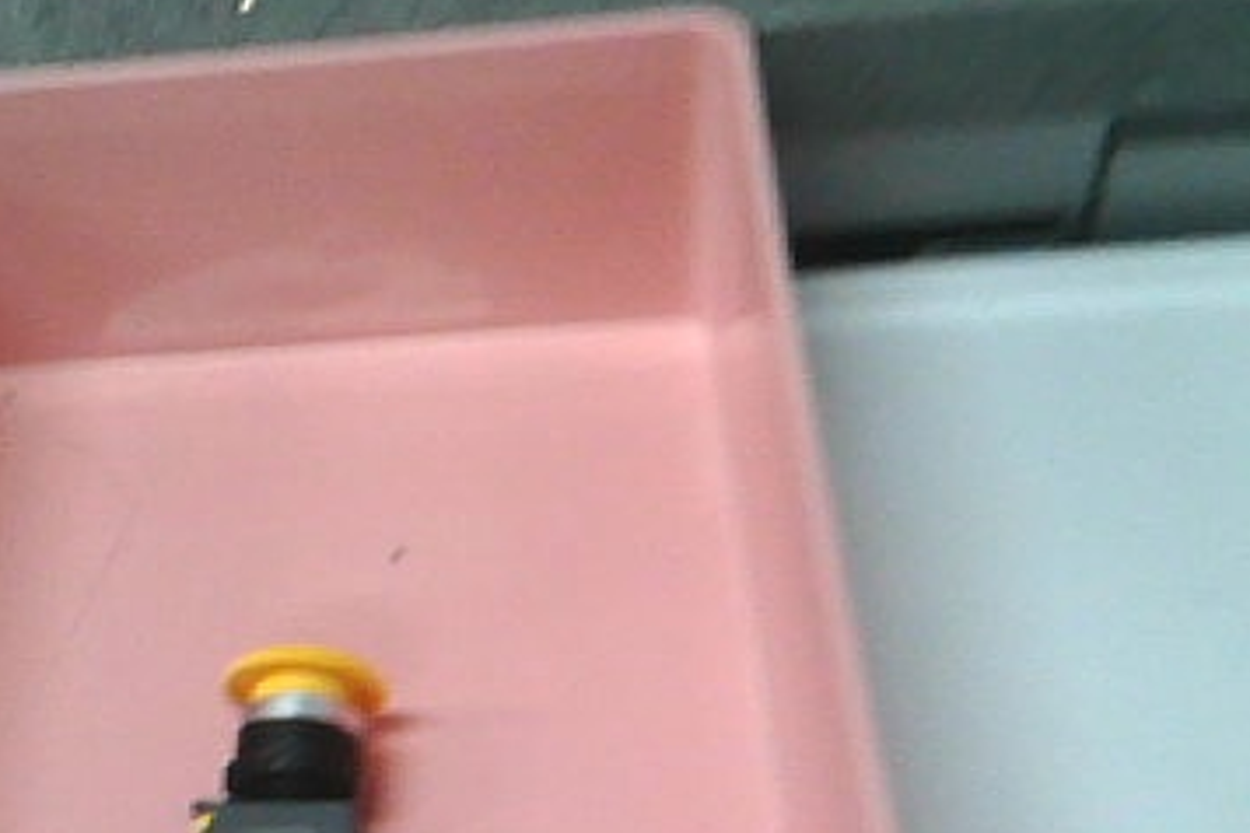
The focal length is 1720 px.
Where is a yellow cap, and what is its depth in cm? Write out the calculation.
Location: (285, 670)
Edges: (229, 670), (383, 684)
Size in the image = √((383 − 229)² + (684 − 670)²) = 155 px
True size ≈ 3.6 cm
Distance from the camera = focal length × true size ÷ size in the image = 1720 × 3.6 ÷ 155 = 39.9 cm
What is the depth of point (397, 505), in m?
0.463
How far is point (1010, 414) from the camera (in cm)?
45.8
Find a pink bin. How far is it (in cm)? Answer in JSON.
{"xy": [138, 372], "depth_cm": 50.3}
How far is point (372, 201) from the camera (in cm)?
45.1
